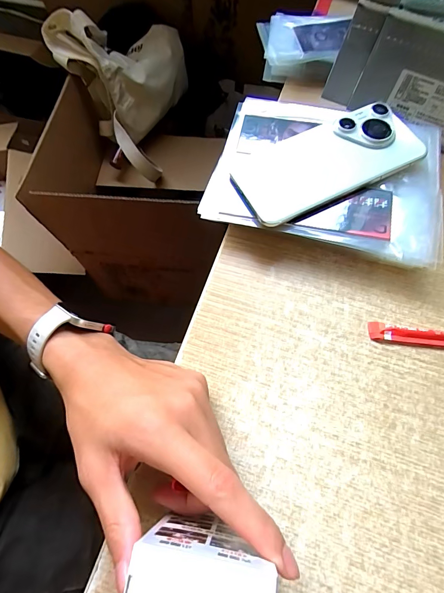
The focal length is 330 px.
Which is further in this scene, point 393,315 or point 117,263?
point 117,263

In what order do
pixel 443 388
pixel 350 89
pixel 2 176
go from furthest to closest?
pixel 2 176 > pixel 350 89 > pixel 443 388

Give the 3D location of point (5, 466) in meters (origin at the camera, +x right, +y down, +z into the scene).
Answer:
(-0.227, 0.178, 0.350)

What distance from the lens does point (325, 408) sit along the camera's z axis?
235mm

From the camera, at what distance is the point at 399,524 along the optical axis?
20.6 cm

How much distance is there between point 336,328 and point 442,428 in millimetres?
95

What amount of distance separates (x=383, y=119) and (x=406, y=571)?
325 millimetres

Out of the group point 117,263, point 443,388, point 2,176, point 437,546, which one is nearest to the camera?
point 437,546

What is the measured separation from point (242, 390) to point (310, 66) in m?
0.330

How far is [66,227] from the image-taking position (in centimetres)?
76.0

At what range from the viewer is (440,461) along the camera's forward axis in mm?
219

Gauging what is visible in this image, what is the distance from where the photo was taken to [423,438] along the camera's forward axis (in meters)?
0.225

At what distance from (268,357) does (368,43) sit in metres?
0.292

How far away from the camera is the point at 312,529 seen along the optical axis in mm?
208

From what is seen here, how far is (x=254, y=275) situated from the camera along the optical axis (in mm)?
281

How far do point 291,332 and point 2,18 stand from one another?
1.704 metres

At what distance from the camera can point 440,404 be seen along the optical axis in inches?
9.15

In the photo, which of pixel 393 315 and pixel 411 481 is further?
pixel 393 315

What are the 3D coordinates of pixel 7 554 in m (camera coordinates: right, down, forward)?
(-0.215, 0.258, 0.334)

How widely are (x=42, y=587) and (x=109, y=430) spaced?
0.916 feet

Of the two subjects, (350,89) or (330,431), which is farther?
(350,89)

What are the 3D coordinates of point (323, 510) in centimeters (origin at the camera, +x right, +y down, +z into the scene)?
(6.4, 13.6, 21.1)

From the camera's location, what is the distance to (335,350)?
252mm
